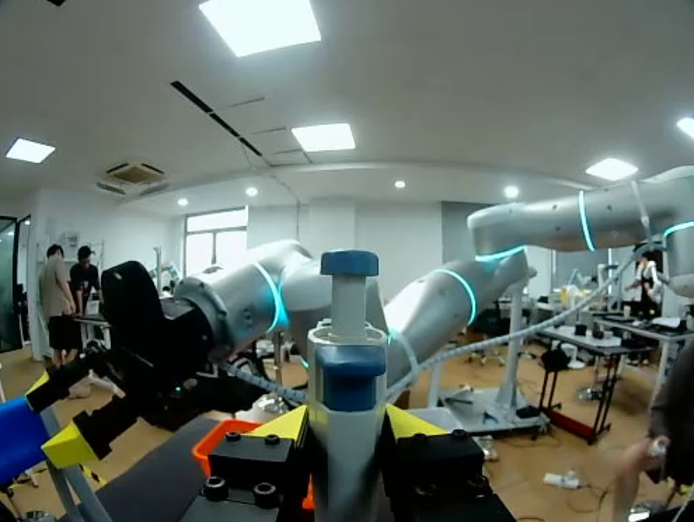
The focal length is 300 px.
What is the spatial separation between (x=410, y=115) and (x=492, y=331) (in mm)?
3047

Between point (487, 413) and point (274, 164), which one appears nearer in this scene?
point (487, 413)

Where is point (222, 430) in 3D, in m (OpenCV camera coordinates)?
(-0.247, 0.325, 0.478)

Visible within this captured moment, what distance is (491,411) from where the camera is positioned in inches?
74.99

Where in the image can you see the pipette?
[347, 352]

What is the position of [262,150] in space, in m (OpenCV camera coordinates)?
(-0.994, -1.344, 3.317)

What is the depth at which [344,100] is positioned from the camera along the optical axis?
2338mm

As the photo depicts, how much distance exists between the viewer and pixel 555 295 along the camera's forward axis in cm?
436.5

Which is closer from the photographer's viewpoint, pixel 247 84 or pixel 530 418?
pixel 530 418

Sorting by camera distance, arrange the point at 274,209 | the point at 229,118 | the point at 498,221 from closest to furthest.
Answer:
the point at 498,221 → the point at 229,118 → the point at 274,209

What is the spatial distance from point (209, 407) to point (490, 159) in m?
3.909

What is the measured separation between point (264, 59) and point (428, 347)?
215.5 cm

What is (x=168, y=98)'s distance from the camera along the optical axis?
1.884 m

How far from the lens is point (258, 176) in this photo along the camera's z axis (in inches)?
154.84

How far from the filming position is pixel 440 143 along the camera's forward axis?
315.2cm

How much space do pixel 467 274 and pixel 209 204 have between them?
18.283 feet

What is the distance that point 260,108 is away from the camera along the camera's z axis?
2.372m

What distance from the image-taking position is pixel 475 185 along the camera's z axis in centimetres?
428.1
